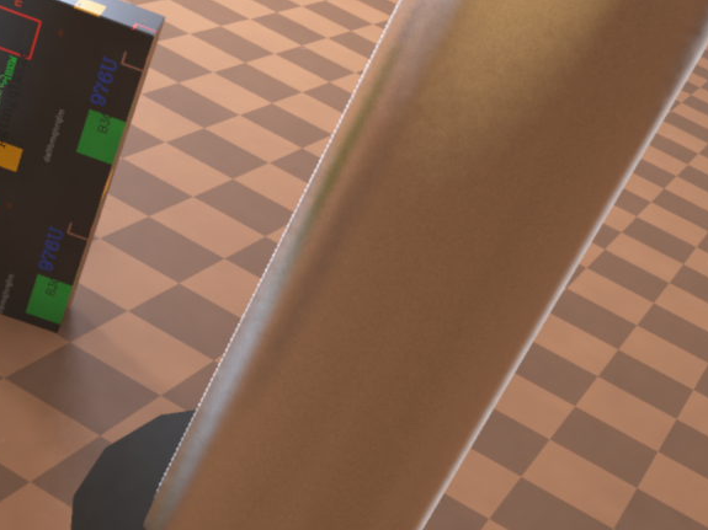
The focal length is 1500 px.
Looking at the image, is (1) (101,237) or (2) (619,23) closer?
(2) (619,23)

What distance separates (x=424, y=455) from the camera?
1.385ft

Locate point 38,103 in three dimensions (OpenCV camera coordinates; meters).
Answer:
(-0.159, -0.081, 0.762)

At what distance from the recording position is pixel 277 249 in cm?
43.6

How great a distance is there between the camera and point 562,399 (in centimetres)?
96.9

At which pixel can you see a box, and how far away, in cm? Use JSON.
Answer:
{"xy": [28, 143], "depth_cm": 77.1}

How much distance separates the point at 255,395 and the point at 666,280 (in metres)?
0.858

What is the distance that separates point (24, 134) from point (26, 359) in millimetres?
117

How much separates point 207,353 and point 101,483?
35.8cm

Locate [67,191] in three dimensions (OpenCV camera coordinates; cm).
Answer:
(-14.9, -3.8, 78.1)

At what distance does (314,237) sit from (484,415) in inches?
2.94

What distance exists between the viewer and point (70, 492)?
69.8 centimetres

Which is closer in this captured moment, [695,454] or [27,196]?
[27,196]

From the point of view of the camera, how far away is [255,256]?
3.252 feet

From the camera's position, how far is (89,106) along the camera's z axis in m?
0.762

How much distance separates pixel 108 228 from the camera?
3.119 ft

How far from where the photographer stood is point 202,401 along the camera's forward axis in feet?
1.491
